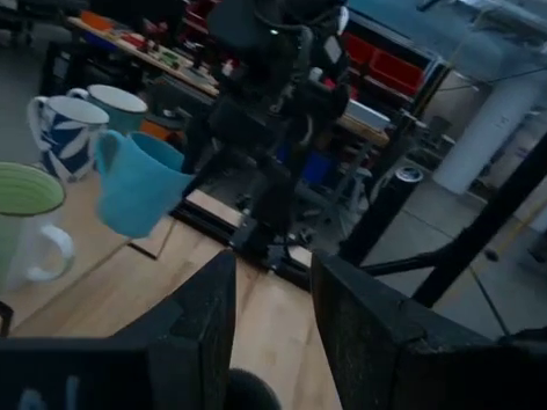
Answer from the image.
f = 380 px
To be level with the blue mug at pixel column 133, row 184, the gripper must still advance 11.2 inches.
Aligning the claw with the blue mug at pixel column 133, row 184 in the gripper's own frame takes 5.1 inches to the left and 2.4 inches down.
